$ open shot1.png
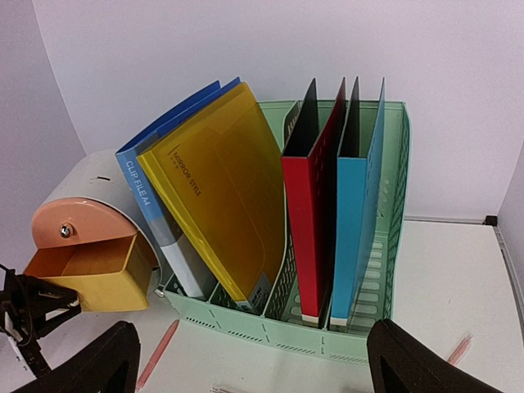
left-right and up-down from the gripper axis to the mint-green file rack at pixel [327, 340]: right by 9.1 cm, down by 20.8 cm
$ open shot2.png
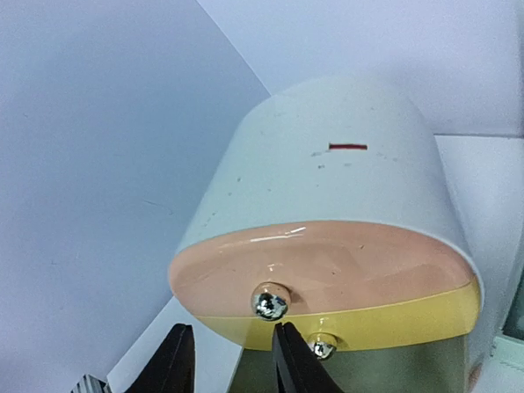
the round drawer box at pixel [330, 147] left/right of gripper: right
